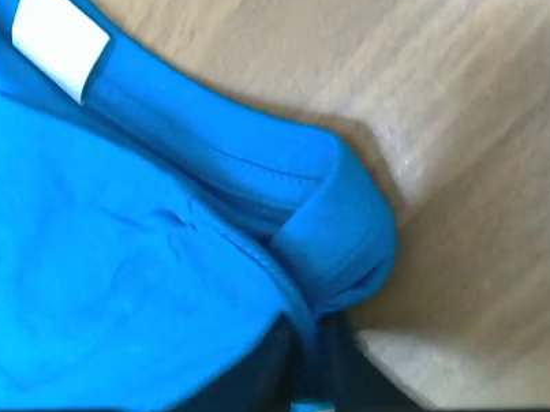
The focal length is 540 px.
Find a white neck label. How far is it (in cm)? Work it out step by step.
Pixel: (60, 40)
Endpoints: (19, 4), (92, 67)
Span in the image = sqrt((92 - 19)**2 + (67 - 4)**2) = 96 px
Physical span ~ 2.7 cm
Depth = focal length * physical span / span in the image = 540 * 2.7 / 96 = 15.2 cm
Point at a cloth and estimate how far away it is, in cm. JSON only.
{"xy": [100, 251], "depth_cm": 16.6}
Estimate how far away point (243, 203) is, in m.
0.145
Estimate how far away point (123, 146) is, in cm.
14.5
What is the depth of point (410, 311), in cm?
14.4
